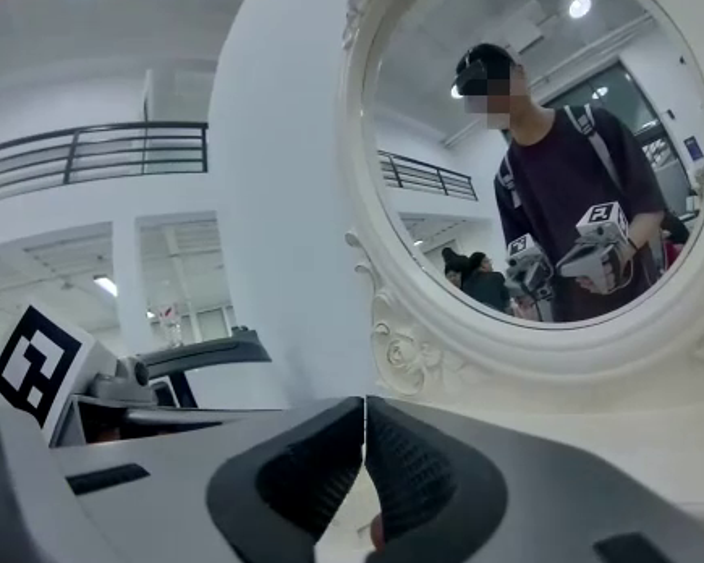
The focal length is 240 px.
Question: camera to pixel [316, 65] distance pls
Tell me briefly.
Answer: I'd say 46.2 centimetres.

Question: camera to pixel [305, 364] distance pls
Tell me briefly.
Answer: I'd say 82.7 centimetres.

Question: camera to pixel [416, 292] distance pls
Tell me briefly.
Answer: I'd say 33.5 centimetres.

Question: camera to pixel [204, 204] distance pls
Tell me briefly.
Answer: I'd say 215.4 centimetres.

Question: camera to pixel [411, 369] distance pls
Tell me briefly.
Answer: I'd say 36.8 centimetres.

